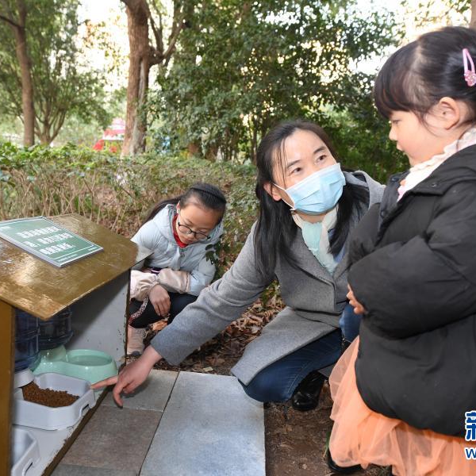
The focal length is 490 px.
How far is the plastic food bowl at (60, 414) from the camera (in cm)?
211.7
